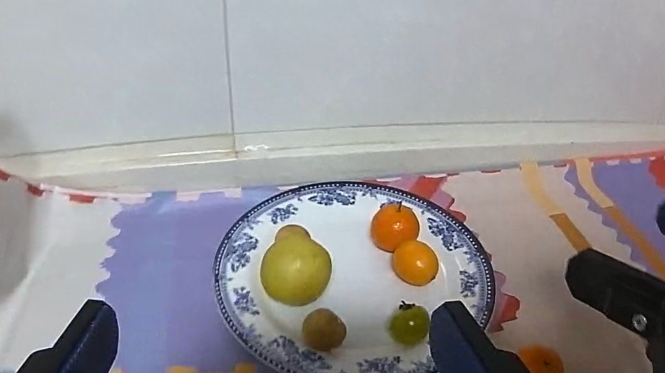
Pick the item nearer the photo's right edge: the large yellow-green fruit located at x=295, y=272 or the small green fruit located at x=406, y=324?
the small green fruit
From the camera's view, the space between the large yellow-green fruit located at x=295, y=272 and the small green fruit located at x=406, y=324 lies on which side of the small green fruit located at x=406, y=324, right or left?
left
